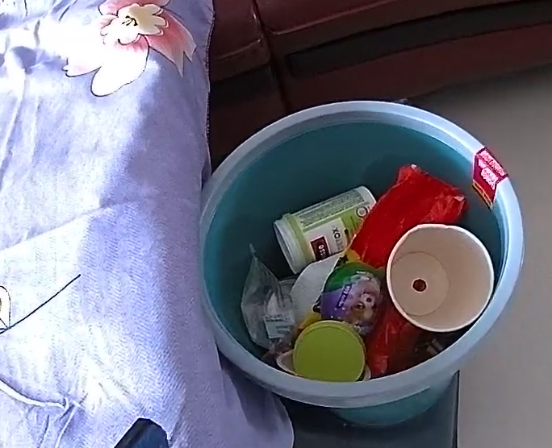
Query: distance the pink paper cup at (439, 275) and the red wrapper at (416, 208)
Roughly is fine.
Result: Close to 8 centimeters.
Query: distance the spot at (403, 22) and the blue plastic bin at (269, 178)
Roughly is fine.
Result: Close to 40 centimeters.
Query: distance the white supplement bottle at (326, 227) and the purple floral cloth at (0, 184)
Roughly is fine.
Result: Close to 28 centimeters.
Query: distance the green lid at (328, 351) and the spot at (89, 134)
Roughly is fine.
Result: Close to 24 centimeters.
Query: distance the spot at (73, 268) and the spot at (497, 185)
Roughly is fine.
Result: Close to 28 centimeters.
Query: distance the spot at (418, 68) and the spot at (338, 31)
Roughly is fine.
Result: Close to 17 centimeters.
